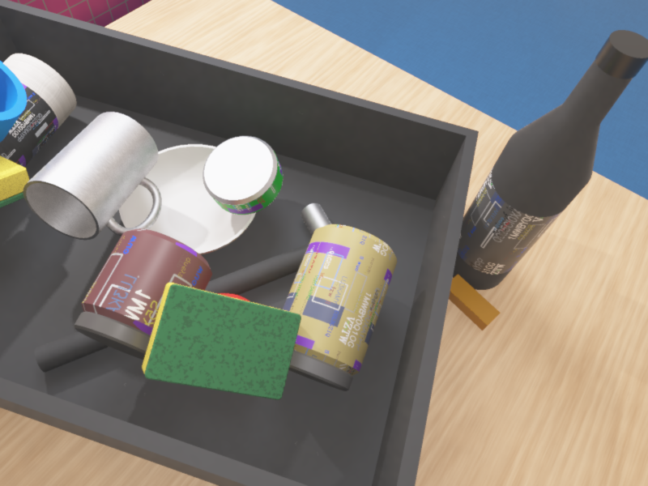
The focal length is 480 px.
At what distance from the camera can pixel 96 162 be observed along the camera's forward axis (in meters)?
0.46

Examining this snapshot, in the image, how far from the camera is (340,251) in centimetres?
43.8

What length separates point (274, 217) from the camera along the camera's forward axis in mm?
585

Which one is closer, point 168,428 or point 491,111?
point 168,428

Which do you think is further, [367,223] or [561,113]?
[367,223]

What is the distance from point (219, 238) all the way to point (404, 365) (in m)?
0.25

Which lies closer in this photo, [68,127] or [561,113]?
[561,113]

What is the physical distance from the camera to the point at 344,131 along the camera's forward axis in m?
0.57

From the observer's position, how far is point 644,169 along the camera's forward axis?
5.362 ft

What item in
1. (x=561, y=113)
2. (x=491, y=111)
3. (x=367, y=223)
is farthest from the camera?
(x=491, y=111)

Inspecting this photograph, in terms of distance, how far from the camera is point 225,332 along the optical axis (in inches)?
14.70

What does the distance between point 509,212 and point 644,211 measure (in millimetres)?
330

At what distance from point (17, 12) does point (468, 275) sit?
0.61 metres

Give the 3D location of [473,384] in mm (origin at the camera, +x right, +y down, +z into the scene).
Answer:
(156, 147, 500)

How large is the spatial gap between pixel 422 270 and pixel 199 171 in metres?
0.30

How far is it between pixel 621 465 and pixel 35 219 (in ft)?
2.22

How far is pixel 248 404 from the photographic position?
467 mm

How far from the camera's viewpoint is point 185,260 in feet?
1.35

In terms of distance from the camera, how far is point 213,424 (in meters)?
0.46

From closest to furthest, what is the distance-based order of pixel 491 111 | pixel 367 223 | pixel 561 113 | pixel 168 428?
pixel 561 113 → pixel 168 428 → pixel 367 223 → pixel 491 111

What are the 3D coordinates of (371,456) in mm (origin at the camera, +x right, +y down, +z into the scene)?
(45, 201, 452)

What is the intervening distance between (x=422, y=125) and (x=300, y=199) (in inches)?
6.81

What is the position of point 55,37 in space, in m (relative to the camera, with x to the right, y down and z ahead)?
(-0.327, -0.250, 0.585)
